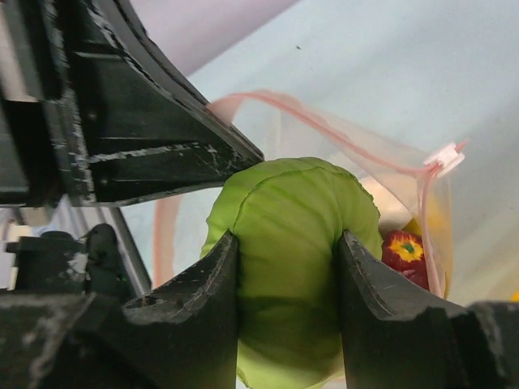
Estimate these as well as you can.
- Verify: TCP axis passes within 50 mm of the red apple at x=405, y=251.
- no
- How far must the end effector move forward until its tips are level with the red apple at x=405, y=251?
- 4.6 cm
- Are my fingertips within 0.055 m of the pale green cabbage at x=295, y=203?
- yes
